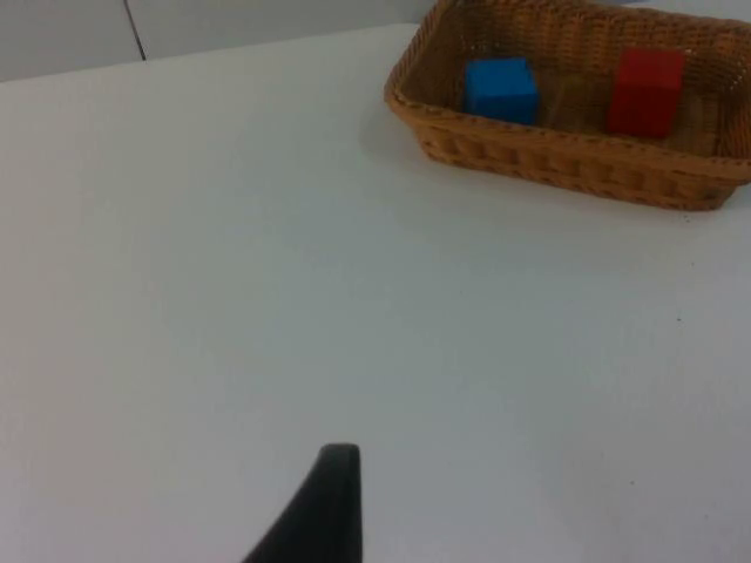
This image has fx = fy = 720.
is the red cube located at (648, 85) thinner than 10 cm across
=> yes
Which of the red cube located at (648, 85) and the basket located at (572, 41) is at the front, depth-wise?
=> red cube
